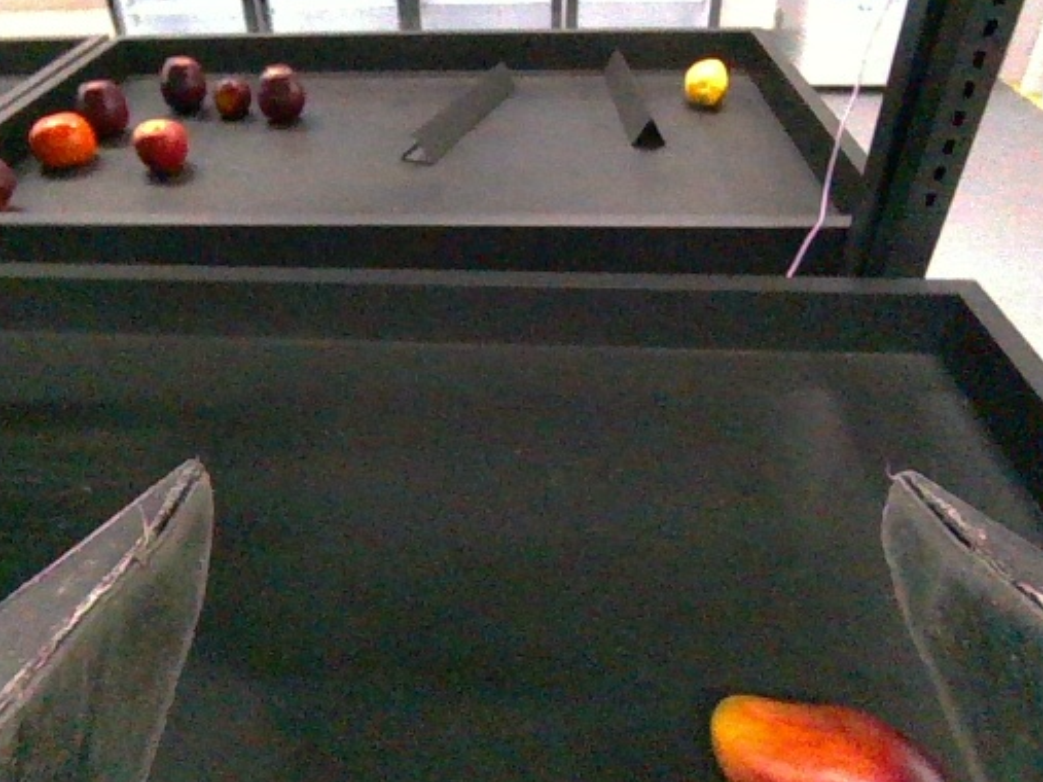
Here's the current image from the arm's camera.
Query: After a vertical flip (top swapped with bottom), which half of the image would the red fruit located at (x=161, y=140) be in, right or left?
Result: Left.
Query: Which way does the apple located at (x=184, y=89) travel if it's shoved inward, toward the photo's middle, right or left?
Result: Right.
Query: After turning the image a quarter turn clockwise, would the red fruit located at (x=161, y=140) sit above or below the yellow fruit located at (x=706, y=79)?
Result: Above.
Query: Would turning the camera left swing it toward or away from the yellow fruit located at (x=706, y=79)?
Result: Away from.
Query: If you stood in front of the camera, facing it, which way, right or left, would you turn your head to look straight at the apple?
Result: Right.
